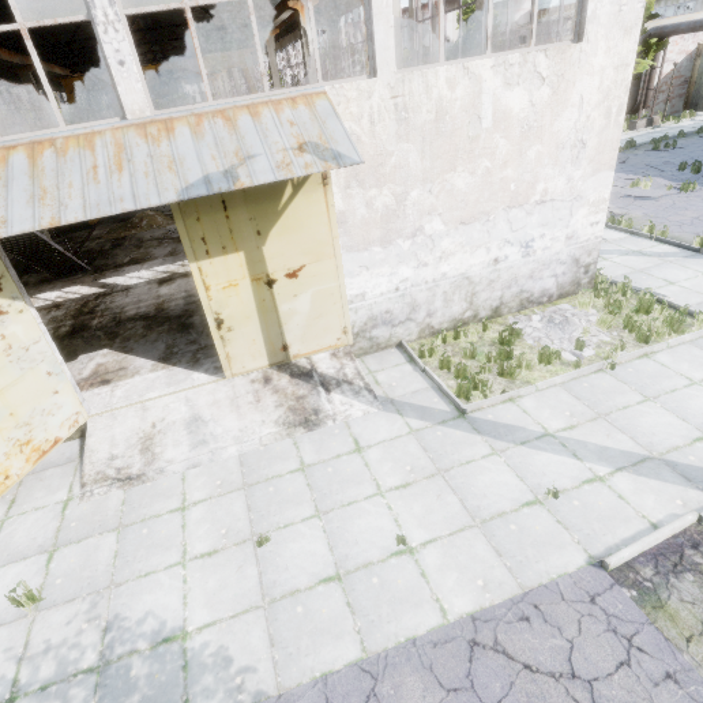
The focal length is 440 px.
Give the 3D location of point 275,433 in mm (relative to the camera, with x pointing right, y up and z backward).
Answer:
(-1422, -1528, -8058)

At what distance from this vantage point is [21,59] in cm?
1976

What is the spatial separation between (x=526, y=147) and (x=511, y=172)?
1.68 feet

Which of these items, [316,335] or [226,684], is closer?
[226,684]

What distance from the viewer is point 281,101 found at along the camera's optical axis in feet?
22.5

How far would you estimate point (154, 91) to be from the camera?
2218cm

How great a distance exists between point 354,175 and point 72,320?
10.0 meters

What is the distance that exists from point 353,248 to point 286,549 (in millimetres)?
5542

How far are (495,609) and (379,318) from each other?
5.90 meters

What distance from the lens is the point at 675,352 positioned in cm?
889

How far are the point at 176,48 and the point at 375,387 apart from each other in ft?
104

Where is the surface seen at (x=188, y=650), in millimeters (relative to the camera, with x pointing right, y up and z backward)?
(-1933, -3529, -5102)

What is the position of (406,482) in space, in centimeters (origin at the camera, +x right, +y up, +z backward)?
(84, -204, -686)

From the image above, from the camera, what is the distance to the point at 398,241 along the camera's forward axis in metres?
8.93

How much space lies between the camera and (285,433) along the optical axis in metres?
8.05

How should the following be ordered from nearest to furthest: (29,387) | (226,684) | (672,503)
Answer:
(226,684) < (672,503) < (29,387)

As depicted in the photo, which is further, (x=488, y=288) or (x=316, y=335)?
(x=488, y=288)

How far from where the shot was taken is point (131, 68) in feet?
20.1

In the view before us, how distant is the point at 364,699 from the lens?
4.57m

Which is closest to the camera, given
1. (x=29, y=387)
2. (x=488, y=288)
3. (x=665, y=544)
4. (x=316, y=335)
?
(x=665, y=544)

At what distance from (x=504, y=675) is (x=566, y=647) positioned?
0.74 meters

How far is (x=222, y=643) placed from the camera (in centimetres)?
514

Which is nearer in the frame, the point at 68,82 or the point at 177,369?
the point at 177,369
